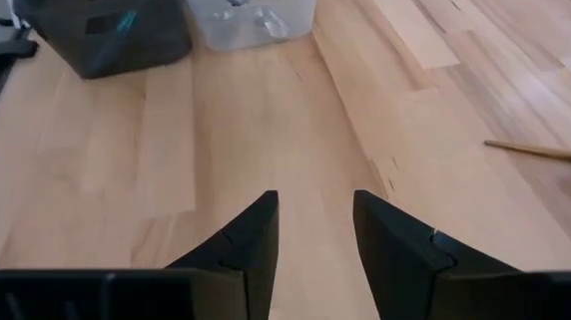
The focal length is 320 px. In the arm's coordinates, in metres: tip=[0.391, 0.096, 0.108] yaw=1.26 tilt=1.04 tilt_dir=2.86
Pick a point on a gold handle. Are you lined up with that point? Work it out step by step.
Gold handle: pixel (537, 149)
Going straight down, the gripper lands at: (317, 295)
Error right in the image ≈ 0.189 m
Error up in the image ≈ 0.110 m
Image right, in the arm's axes = (cos(yaw), sin(yaw)) = (cos(1.26), sin(1.26)) = (0.306, 0.952)
Image up, in the arm's axes = (-sin(yaw), cos(yaw)) = (-0.952, 0.306)
Move = error right * image right + error up * image up = 0.189 * (0.306, 0.952) + 0.110 * (-0.952, 0.306) = (-0.047, 0.214) m
Goal = tip + move = (0.391, 0.096) + (-0.047, 0.214) = (0.344, 0.310) m
Length of the move = sqrt((-0.047)^2 + 0.214^2) = 0.219 m
Lined up (within 0.02 m)? 0.219 >= 0.02, so no
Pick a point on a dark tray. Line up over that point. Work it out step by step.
Dark tray: pixel (104, 25)
Going straight down, the gripper lands at: (317, 295)
Error right in the image ≈ -0.185 m
Error up in the image ≈ 0.218 m
Image right, in the arm's axes = (cos(yaw), sin(yaw)) = (cos(1.26), sin(1.26)) = (0.306, 0.952)
Image up, in the arm's axes = (-sin(yaw), cos(yaw)) = (-0.952, 0.306)
Move = error right * image right + error up * image up = -0.185 * (0.306, 0.952) + 0.218 * (-0.952, 0.306) = (-0.264, -0.109) m
Goal = tip + move = (0.391, 0.096) + (-0.264, -0.109) = (0.127, -0.013) m
Length of the move = sqrt((-0.264)^2 + (-0.109)^2) = 0.286 m
Lined up before moving (within 0.02 m)? 0.286 >= 0.02, so no
